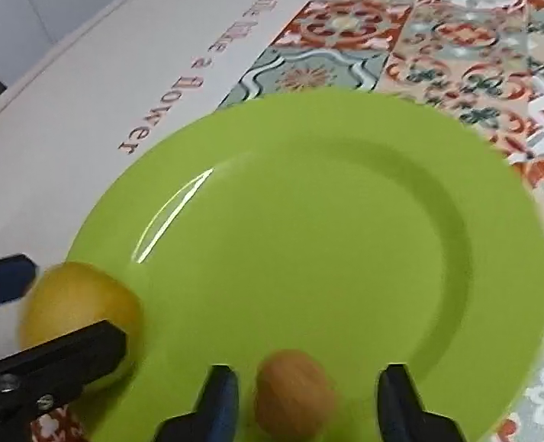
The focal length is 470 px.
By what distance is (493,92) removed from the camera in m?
0.266

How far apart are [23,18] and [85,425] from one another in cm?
102.6

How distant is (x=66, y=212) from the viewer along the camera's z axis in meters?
0.274

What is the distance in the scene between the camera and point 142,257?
0.728 feet

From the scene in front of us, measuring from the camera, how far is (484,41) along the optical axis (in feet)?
1.016

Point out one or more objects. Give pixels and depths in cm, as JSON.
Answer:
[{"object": "pear", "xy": [80, 310], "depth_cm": 15.4}, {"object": "plate", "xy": [338, 222], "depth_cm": 21.5}, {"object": "brown fruit", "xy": [292, 403], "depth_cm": 13.6}]

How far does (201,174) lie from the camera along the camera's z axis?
0.247 m

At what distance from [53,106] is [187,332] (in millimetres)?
286

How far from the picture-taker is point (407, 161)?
0.220m

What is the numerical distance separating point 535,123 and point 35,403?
27.7cm

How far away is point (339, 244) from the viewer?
207mm

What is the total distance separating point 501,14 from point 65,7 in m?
1.001

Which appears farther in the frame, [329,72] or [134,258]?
[329,72]

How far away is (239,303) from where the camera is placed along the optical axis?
199 millimetres

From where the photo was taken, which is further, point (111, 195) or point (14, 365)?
point (111, 195)

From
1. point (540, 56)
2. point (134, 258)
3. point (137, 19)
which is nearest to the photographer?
point (134, 258)

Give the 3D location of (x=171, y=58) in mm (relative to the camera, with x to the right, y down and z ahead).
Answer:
(-87, -139, 380)

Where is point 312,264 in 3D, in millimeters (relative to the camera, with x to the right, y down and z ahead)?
(18, 19, 203)
